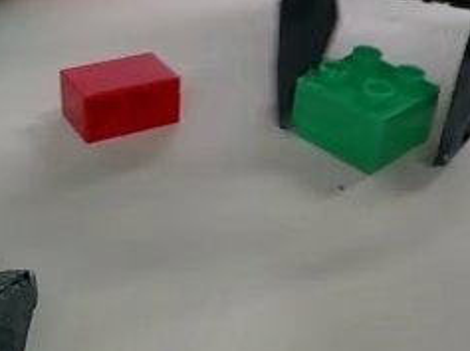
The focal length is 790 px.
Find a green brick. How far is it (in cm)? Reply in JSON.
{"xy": [363, 108], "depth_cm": 22.4}
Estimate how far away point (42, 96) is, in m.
0.249
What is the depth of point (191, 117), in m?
0.246
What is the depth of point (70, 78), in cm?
23.1
